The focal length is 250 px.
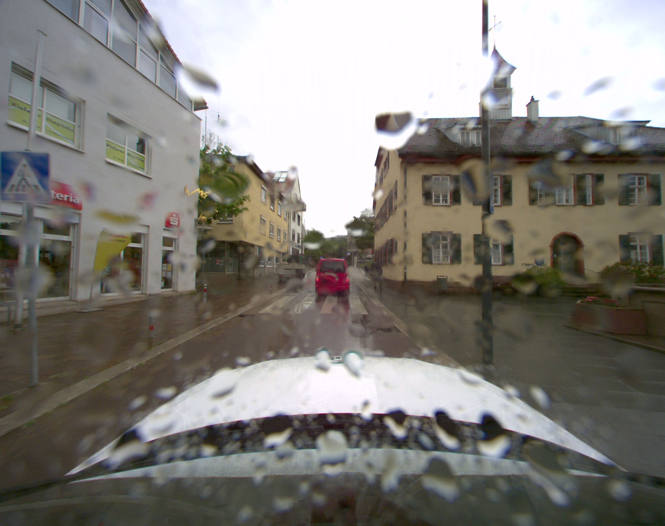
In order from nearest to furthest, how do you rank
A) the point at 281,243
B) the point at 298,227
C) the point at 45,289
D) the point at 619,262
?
the point at 45,289 → the point at 619,262 → the point at 281,243 → the point at 298,227

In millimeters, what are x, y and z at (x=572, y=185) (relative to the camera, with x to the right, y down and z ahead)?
(12215, -3889, 12907)

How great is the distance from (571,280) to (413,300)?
842cm

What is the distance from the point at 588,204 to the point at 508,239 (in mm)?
4410

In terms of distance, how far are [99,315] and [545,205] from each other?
19638 mm

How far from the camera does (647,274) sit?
1106 centimetres

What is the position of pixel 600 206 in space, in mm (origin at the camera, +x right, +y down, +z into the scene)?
(13507, -2783, 12762)

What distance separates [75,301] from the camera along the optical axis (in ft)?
24.6

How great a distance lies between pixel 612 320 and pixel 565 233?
413 inches

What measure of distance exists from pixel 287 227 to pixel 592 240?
3231cm

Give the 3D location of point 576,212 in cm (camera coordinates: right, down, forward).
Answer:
(1232, -250, 1282)

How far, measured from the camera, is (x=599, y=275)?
12586mm

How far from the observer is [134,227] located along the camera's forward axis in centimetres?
922

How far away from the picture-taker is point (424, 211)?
13.1 m

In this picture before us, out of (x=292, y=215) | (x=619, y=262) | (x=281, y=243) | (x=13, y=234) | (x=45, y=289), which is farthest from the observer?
(x=292, y=215)

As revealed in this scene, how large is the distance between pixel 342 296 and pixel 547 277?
31.3 ft

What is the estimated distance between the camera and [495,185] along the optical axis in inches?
151

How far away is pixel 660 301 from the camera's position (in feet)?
15.6

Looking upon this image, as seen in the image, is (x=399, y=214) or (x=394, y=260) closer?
(x=399, y=214)

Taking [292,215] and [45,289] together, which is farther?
[292,215]

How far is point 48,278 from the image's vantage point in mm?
7765

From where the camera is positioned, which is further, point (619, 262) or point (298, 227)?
point (298, 227)

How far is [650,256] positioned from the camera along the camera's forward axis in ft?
41.3
